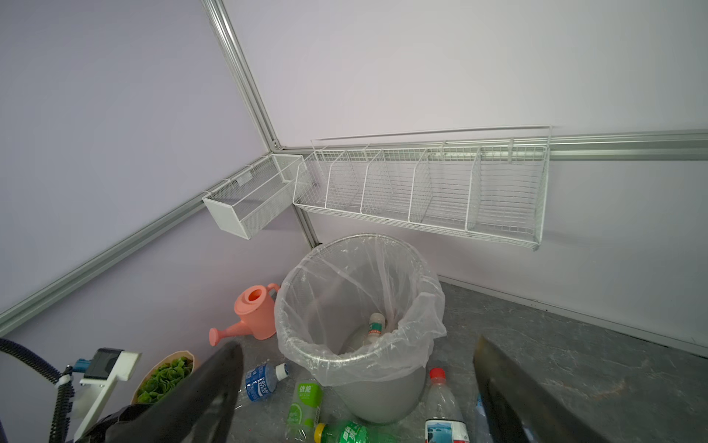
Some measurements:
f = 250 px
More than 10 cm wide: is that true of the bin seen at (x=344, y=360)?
Yes
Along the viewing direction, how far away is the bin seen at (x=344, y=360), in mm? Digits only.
340
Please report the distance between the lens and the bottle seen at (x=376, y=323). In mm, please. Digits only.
607
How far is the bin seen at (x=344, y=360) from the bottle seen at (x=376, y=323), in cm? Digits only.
28.1
